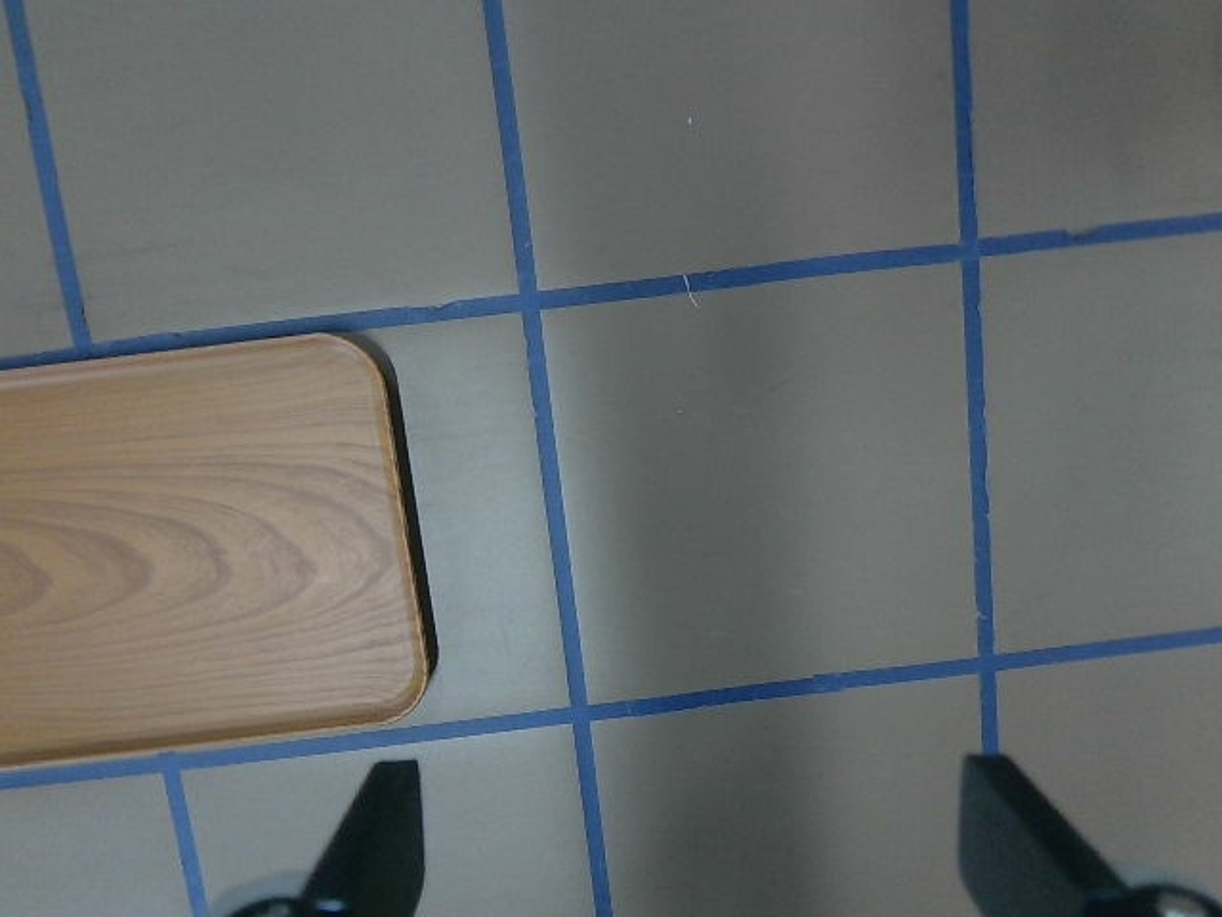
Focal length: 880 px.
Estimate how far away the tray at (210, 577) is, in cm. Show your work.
Actual size ≈ 22.3 cm
Opposite edges: (171, 353), (217, 740)
Size in the image = √((217 − 171)² + (740 − 353)²) = 390 px
Depth = focal length × actual size / size in the image = 880 × 22.3 / 390 = 50.3 cm
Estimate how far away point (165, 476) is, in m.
0.49
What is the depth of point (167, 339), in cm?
47.8
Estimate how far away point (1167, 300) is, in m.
0.49
